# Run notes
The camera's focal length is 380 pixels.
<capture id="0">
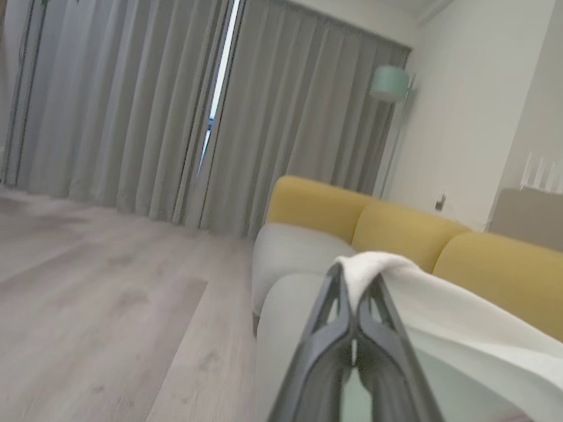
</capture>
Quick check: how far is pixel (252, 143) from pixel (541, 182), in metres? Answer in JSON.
{"value_m": 2.38}
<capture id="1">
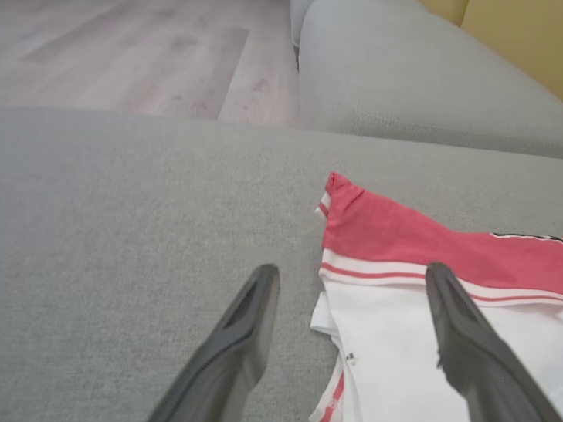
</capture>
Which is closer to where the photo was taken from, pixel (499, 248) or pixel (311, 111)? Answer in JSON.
{"value": "pixel (499, 248)"}
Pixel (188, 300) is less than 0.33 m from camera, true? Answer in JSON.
{"value": true}
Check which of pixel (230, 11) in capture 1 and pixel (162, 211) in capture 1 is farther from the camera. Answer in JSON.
{"value": "pixel (230, 11) in capture 1"}
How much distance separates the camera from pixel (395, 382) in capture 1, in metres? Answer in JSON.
{"value_m": 0.17}
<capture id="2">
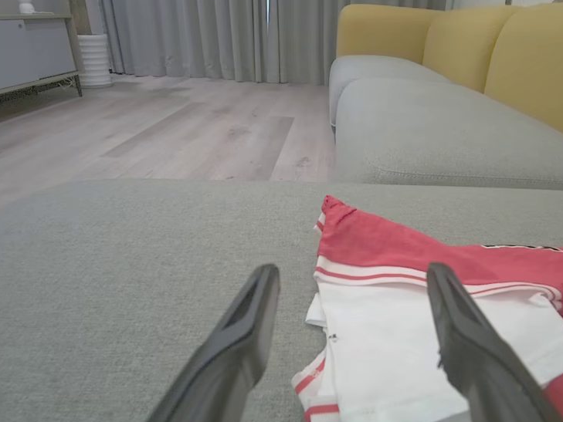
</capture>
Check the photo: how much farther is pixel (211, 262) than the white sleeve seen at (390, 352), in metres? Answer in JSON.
{"value_m": 0.11}
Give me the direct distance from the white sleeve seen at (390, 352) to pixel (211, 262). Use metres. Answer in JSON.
{"value_m": 0.16}
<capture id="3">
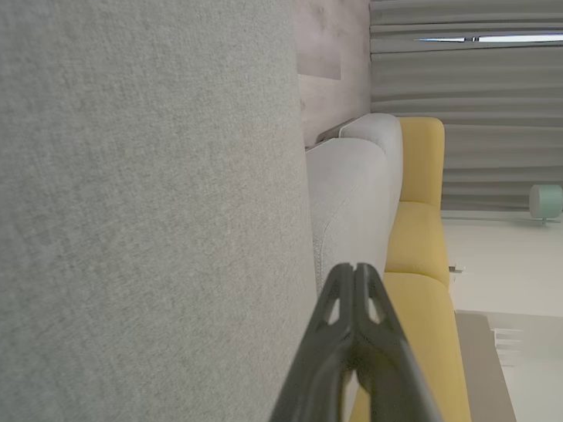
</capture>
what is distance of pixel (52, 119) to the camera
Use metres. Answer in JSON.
{"value_m": 0.13}
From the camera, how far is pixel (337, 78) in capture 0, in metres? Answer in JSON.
{"value_m": 3.40}
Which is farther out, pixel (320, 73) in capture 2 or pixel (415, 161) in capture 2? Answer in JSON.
{"value": "pixel (320, 73) in capture 2"}
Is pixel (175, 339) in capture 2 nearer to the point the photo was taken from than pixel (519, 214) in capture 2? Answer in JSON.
{"value": true}
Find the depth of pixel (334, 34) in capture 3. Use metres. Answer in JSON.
{"value_m": 2.09}
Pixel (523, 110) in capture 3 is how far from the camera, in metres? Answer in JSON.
{"value_m": 3.11}
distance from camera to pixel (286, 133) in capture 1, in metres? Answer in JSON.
{"value_m": 0.42}
